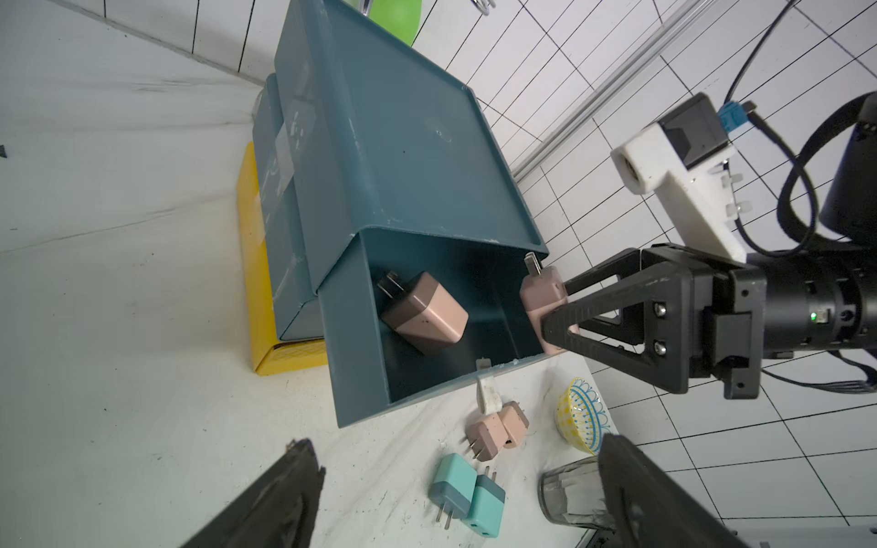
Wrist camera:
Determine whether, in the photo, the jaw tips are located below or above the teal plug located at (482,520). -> Above.
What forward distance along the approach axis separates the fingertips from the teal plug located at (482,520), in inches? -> 4.9 inches.
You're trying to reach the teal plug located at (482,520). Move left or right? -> Right.
